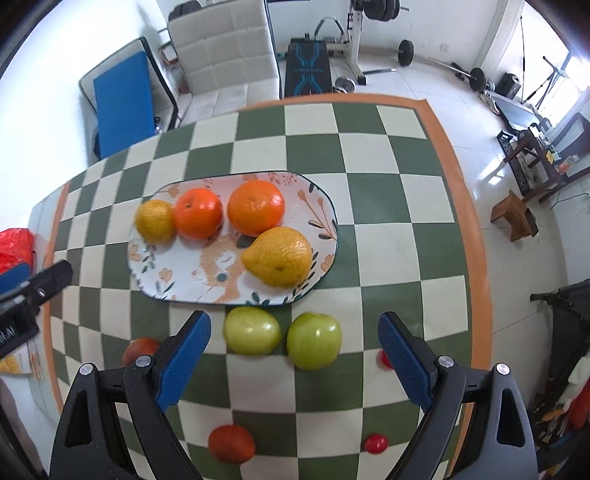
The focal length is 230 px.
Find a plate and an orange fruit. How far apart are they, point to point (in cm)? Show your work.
Plate: pixel (179, 270), depth ≈ 26.2 cm
Orange fruit: pixel (257, 204), depth ≈ 22.5 cm
Offset across the image ≈ 13.0 cm
Depth offset = 26.2 − 22.5 = 3.7 cm
Distance = √(offset across the image² + depth offset²) = √(13.0² + 3.7²) = 13.5 cm
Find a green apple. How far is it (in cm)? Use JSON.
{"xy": [314, 335], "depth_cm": 19.7}
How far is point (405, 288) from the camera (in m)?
0.245
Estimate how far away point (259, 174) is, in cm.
26.5
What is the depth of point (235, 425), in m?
0.206
